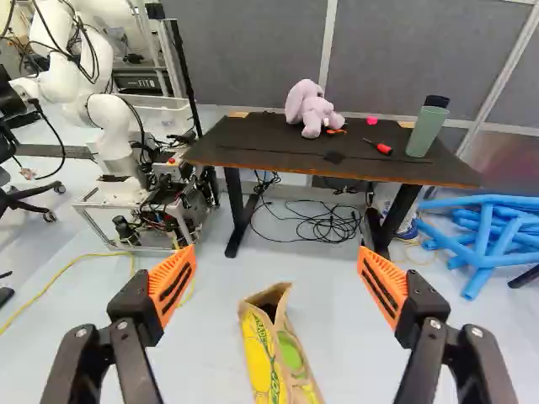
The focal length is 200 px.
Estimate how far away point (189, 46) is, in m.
1.115
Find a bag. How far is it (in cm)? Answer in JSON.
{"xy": [273, 350], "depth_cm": 61.6}
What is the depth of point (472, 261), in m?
1.041
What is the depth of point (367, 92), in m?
1.091
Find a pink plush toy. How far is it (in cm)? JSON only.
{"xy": [312, 108], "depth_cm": 89.4}
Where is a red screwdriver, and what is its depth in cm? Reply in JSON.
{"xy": [381, 147], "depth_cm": 81.0}
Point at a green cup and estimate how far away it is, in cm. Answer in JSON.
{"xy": [427, 130], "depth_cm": 71.3}
